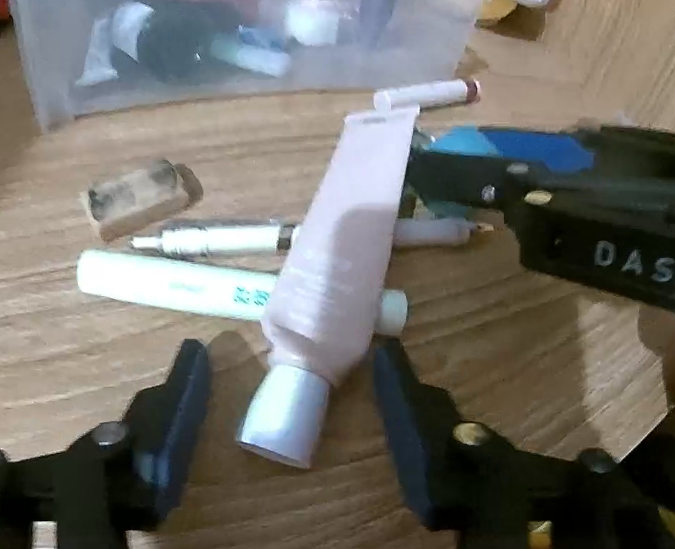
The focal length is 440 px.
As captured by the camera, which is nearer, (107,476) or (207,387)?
(107,476)

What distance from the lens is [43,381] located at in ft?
0.366

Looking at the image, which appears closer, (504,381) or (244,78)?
(504,381)

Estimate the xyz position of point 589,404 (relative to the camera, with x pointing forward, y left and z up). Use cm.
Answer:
(14.8, -10.1, -5.3)

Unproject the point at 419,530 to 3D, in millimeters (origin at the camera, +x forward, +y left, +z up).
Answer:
(112, -26, -75)

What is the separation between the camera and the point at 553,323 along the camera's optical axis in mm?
169

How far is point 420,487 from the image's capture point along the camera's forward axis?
73mm

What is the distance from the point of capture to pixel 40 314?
0.124 meters

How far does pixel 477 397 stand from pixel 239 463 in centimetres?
8.1

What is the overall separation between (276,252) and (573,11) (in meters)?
0.423

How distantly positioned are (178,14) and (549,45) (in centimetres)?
40.9

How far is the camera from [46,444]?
0.101 metres

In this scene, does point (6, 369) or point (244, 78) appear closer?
point (6, 369)

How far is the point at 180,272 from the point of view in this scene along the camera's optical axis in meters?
0.130

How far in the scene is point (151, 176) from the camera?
0.515ft

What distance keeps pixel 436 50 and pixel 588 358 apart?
194 millimetres

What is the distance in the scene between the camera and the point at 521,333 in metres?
0.163

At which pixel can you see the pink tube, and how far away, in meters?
[339,251], 0.137 meters
